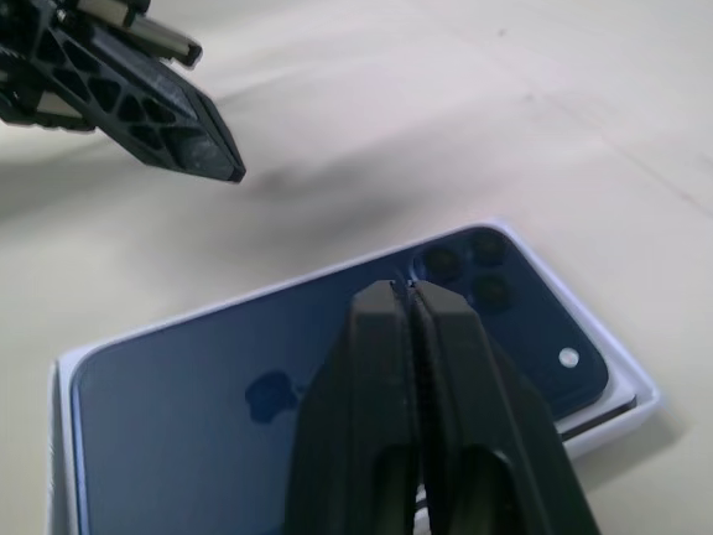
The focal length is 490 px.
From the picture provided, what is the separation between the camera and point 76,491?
117mm

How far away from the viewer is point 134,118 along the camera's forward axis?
15.3 cm

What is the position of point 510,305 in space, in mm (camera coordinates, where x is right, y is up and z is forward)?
(49, -12, 155)

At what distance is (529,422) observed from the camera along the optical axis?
0.205 ft

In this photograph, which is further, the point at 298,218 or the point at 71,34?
the point at 298,218

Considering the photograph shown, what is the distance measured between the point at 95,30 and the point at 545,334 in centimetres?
16.9

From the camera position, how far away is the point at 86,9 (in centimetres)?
15.2

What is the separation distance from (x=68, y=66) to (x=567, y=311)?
17.7cm

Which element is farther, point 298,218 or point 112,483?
point 298,218

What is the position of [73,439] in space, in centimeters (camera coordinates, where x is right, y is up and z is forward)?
(-7.2, -4.4, 12.4)

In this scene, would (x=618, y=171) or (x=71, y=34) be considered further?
(x=618, y=171)

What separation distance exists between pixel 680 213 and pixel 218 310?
218 mm

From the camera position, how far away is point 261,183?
10.17 inches

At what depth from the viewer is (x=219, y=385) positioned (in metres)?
0.134

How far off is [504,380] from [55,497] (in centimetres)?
11.5

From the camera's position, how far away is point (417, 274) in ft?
0.535

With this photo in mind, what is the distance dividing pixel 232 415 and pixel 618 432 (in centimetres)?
11.6

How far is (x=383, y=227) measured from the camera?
232mm

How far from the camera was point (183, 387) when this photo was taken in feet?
0.439

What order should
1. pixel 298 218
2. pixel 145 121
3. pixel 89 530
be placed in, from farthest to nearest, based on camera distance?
1. pixel 298 218
2. pixel 145 121
3. pixel 89 530

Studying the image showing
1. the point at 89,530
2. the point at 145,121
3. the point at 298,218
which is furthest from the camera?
the point at 298,218

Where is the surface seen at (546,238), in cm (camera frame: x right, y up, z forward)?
(8.7, 1.3, 22.1)
